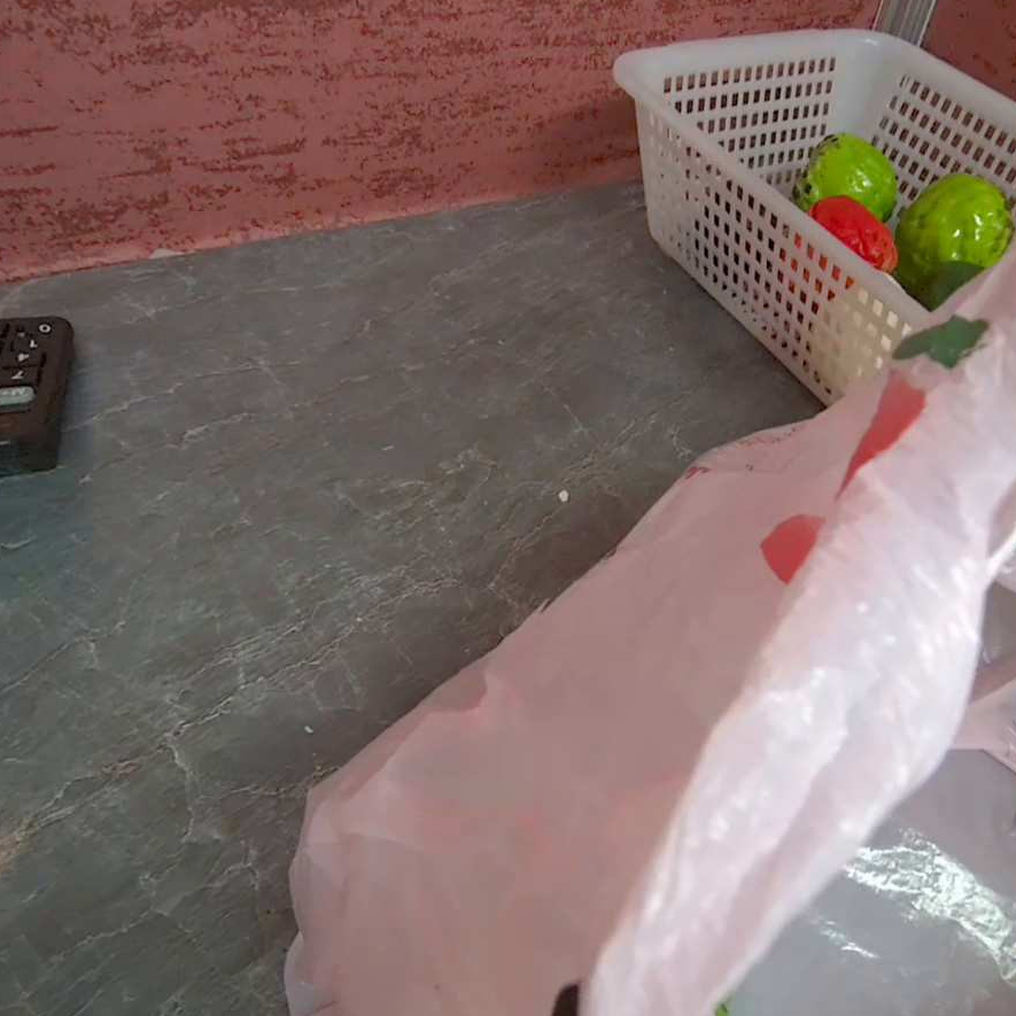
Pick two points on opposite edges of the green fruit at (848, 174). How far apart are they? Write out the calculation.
Real size ≈ 6.5 cm
Edge pixels: (806, 169), (896, 180)
Apparent size = √((896 − 806)² + (180 − 169)²) = 91 px
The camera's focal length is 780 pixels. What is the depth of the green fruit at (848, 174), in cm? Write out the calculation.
Depth = focal length × real size / apparent size = 780 × 6.5 / 91 = 55.7 cm
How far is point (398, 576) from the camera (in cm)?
36.9
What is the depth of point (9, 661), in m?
0.318
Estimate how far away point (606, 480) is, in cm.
42.5
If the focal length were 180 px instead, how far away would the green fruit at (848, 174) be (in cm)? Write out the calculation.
Depth = focal length × real size / apparent size = 180 × 6.5 / 91 = 12.9 cm
